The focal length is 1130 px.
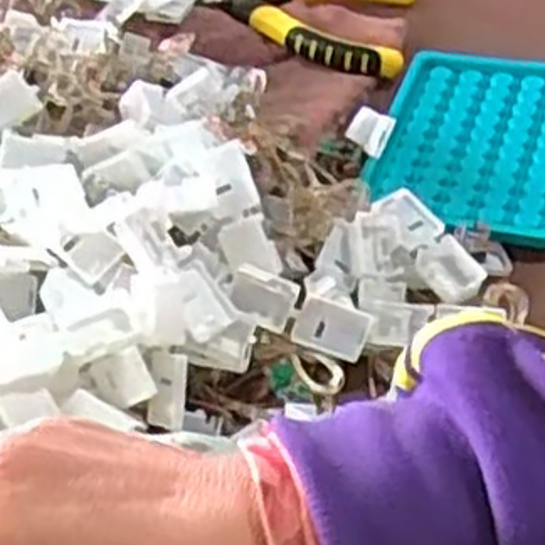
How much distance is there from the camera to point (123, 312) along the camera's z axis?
402 mm

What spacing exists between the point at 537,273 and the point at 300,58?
193 mm

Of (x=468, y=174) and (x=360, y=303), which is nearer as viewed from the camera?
(x=360, y=303)

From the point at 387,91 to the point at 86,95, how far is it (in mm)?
170

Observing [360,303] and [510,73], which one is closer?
[360,303]

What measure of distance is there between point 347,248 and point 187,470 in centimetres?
17.2

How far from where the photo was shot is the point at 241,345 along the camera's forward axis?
1.373ft

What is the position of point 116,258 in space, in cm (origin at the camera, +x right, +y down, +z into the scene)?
(-5.7, -0.5, 42.0)

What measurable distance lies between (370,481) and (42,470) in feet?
0.28

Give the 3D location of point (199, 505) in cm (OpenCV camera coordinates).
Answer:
(-1.9, 6.0, 29.6)

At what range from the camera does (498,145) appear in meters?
0.53

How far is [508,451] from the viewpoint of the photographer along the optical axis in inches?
11.45

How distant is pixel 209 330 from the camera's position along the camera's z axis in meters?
0.42

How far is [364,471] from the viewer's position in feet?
0.96

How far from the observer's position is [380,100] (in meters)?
0.58

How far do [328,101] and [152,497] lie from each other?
30.3 centimetres

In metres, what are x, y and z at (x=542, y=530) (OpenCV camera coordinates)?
(0.069, 0.065, 0.287)

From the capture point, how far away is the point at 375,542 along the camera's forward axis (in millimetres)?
288

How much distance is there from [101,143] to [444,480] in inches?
8.93

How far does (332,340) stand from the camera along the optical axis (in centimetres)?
42.6
